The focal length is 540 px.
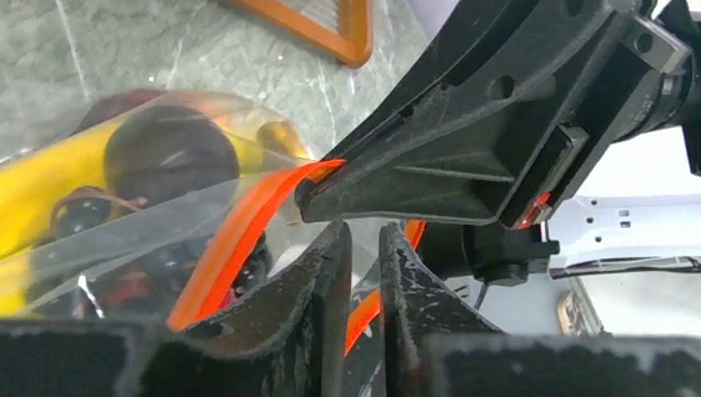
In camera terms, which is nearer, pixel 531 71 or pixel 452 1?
pixel 531 71

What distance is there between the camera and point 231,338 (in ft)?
0.239

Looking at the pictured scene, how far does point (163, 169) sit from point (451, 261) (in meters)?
0.356

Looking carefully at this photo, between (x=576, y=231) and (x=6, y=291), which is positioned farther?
(x=576, y=231)

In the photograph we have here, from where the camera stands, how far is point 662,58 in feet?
0.507

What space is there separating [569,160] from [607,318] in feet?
3.077

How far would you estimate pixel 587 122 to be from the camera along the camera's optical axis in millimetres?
186

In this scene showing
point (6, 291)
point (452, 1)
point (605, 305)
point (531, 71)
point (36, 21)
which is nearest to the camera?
point (531, 71)

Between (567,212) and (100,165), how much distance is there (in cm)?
38.1

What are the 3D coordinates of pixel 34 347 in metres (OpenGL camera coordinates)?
(-0.020, -0.009, -0.036)

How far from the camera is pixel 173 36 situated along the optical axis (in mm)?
411

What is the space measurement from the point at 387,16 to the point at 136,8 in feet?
1.078

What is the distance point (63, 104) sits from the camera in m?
0.344

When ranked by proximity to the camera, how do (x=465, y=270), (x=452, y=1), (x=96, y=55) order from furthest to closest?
(x=452, y=1), (x=465, y=270), (x=96, y=55)

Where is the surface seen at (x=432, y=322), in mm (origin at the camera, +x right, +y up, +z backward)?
(12, -18, -79)

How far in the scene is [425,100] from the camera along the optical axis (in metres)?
0.185

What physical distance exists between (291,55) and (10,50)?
0.766 ft

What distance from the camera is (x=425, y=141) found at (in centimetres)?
17.9

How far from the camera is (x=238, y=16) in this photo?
461 millimetres

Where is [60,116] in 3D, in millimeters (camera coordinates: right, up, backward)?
(-178, 51, -341)

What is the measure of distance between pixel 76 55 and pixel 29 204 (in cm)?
15.3

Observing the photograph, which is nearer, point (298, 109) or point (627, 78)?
point (627, 78)

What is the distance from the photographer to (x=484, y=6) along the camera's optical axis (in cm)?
17.8
